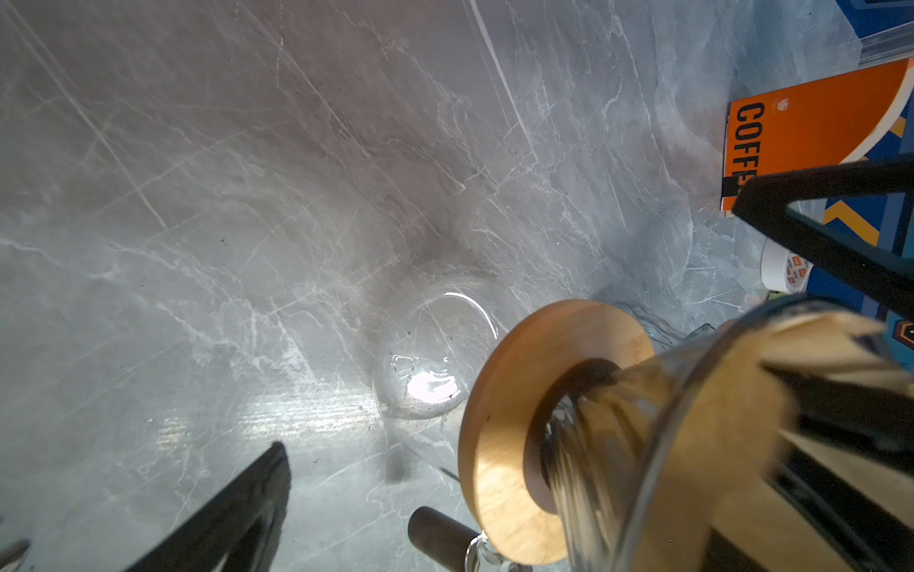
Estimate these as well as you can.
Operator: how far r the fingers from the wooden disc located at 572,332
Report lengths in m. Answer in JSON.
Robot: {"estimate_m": 0.063}
